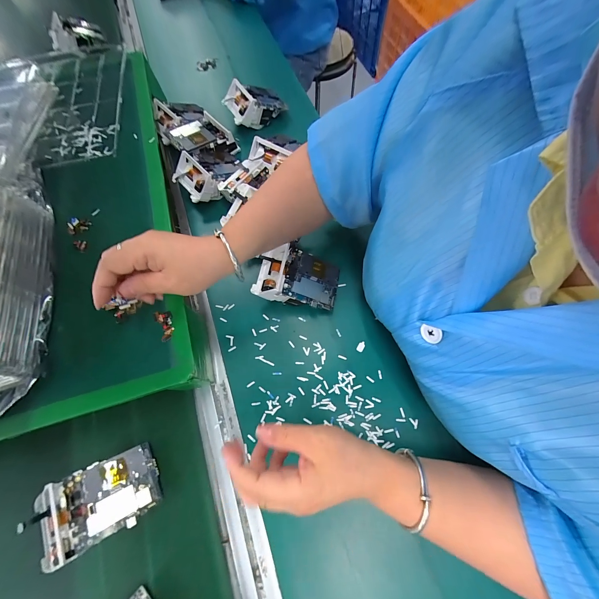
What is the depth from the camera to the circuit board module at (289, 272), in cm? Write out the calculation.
Opposite edges: (260, 267), (338, 283)
Physical span across the view: about 11.4 cm
Span in the image = sqrt((338 - 260)^2 + (283 - 267)^2) = 80 px
Focal length: about 270 px
Distance from the camera = focal length * physical span / span in the image = 270 * 11.4 / 80 = 38.5 cm
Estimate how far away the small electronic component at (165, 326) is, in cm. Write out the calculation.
Opposite edges: (158, 311), (165, 341)
Physical span across the view: about 3.5 cm
Span in the image = sqrt((165 - 158)^2 + (341 - 311)^2) = 31 px
Distance from the camera = focal length * physical span / span in the image = 270 * 3.5 / 31 = 30.5 cm
